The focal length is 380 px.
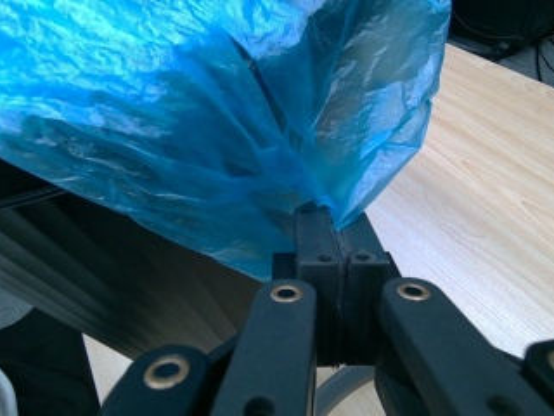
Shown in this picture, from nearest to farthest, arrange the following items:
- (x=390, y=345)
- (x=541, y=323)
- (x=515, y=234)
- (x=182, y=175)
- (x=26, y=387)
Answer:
1. (x=390, y=345)
2. (x=182, y=175)
3. (x=541, y=323)
4. (x=515, y=234)
5. (x=26, y=387)

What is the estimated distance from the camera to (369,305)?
0.080m

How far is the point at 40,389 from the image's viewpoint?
0.385 metres

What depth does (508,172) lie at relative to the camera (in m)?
0.383

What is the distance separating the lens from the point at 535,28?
151.3cm

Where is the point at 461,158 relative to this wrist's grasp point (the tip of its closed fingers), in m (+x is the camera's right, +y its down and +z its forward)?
(0.190, -0.061, 0.295)

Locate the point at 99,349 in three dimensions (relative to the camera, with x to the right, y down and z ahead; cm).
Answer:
(-15.6, 12.5, 33.9)

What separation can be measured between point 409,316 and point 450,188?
0.360m

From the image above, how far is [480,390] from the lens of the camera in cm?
4.7

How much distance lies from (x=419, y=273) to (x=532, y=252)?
102 mm

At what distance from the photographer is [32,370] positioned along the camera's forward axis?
40.2cm

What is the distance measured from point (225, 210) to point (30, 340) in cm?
44.7

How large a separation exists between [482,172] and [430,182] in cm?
5.6

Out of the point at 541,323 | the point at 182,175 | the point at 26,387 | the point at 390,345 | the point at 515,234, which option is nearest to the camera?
the point at 390,345

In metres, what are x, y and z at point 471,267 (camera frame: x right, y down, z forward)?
(0.172, 0.053, 0.323)

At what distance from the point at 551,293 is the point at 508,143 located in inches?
7.33

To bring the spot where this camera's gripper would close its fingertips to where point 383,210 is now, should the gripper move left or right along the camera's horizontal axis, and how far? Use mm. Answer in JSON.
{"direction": "right", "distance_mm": 95}

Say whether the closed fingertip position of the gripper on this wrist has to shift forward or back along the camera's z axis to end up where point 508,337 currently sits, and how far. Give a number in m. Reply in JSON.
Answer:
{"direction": "forward", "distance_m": 0.169}

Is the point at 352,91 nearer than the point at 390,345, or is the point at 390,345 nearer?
the point at 390,345

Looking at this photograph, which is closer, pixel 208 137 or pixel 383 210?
pixel 208 137

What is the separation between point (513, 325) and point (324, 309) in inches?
11.01

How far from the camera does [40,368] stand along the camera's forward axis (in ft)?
1.324

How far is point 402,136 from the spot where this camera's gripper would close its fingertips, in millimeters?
36

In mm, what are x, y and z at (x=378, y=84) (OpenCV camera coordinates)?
(28, -34, 102)

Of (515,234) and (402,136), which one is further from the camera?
(515,234)

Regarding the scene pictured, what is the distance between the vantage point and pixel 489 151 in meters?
0.405

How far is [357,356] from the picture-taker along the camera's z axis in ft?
0.271
